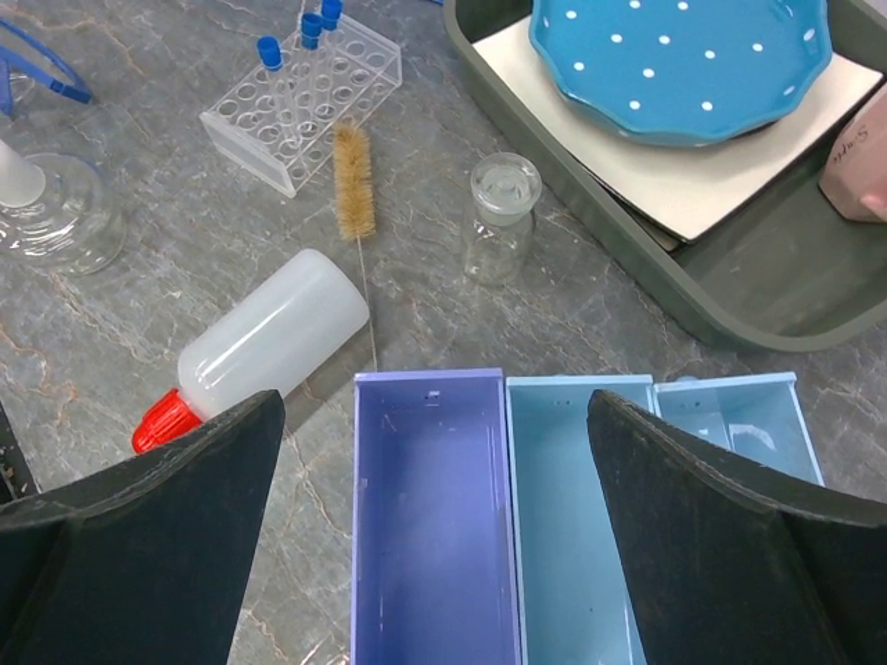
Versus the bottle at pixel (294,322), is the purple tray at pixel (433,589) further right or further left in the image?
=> right
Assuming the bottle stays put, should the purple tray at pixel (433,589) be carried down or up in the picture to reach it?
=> up
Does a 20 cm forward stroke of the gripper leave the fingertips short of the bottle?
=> nope
